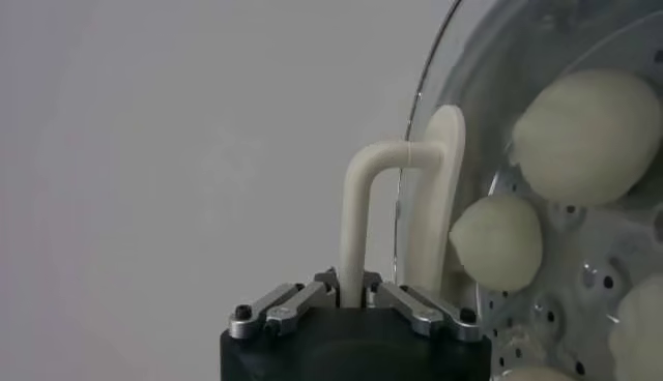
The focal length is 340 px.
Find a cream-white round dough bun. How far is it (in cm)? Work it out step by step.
Location: (495, 230)
Edge pixels: (480, 199), (520, 288)
Size in pixels = sqrt((520 - 480)^2 + (288 - 199)^2) = 98 px
True size ≈ 7.0 cm
Depth = focal length * true size / size in pixels = 340 * 7.0 / 98 = 24.3 cm
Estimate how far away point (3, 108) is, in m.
0.48
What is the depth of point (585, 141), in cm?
18.0
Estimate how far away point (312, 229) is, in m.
0.54
